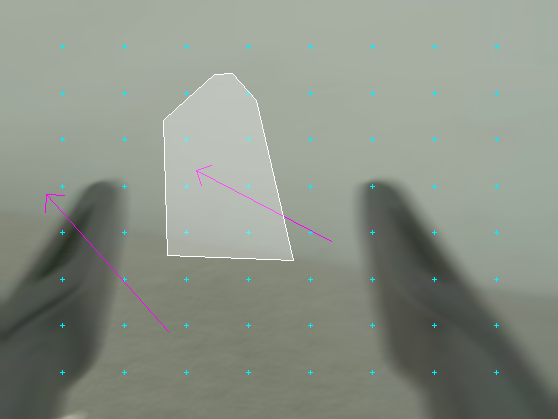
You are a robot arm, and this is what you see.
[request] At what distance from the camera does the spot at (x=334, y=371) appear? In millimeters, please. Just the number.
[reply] 335
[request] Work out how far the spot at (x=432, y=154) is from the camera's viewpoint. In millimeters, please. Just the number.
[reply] 588
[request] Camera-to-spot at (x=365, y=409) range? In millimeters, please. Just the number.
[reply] 312
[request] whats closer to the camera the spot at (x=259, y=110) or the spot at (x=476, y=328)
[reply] spot at (x=476, y=328)
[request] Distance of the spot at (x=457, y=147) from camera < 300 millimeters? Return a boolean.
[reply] false
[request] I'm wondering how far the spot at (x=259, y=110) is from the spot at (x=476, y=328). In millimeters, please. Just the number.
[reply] 524
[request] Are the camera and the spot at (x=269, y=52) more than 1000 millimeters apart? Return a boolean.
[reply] false
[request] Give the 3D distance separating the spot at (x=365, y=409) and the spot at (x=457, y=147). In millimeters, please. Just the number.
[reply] 339
